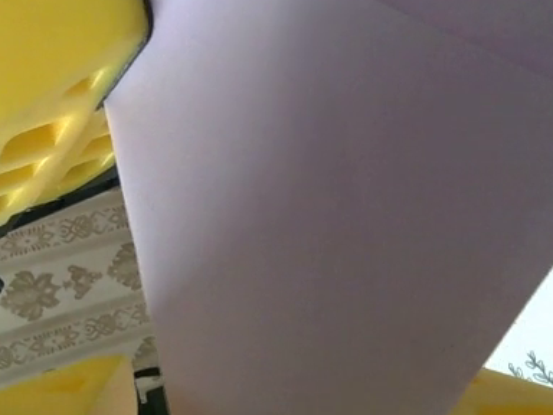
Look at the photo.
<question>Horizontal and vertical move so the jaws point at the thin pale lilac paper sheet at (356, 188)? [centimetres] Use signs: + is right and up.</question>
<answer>1.1, 4.1</answer>
